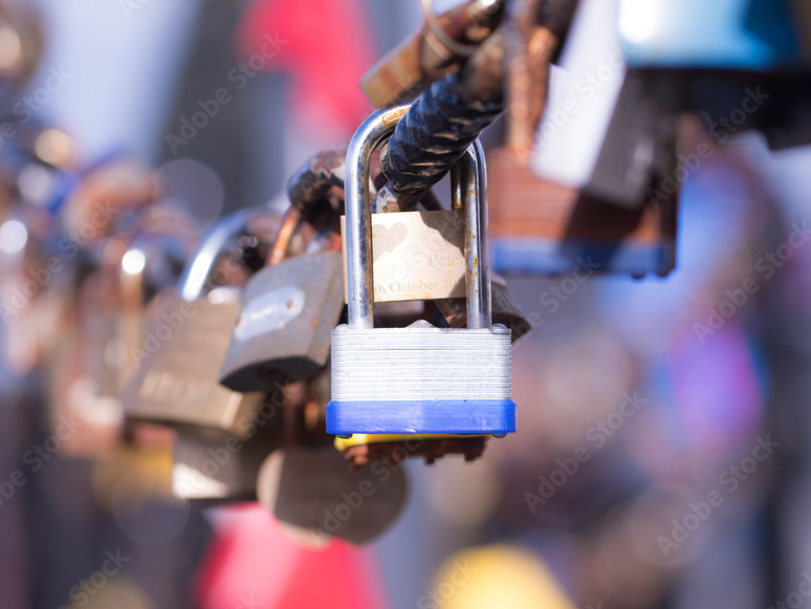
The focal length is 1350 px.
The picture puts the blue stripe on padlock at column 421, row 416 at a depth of 11.5 inches.
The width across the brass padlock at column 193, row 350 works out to 1.5 inches.
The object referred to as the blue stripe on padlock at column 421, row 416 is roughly 1.6 inches long.
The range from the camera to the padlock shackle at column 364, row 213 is 11.6 inches.
